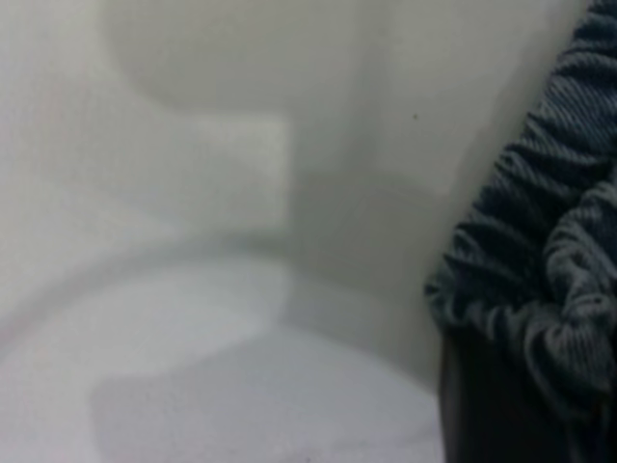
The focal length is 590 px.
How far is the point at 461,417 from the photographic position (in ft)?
0.309

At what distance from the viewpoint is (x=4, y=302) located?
20.1cm

